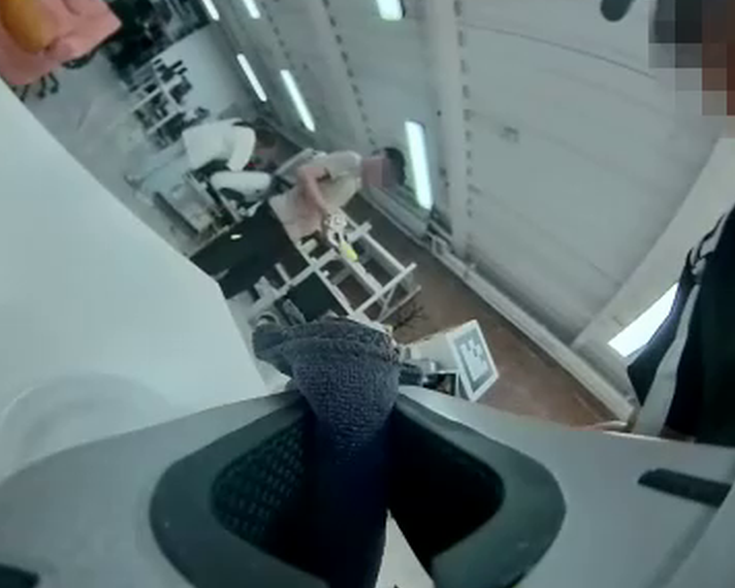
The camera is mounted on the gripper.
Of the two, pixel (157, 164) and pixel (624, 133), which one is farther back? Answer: pixel (157, 164)
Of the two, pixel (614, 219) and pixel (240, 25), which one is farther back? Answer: pixel (240, 25)
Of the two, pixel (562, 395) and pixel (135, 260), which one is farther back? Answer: pixel (562, 395)
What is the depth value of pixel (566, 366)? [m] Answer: 3.67m
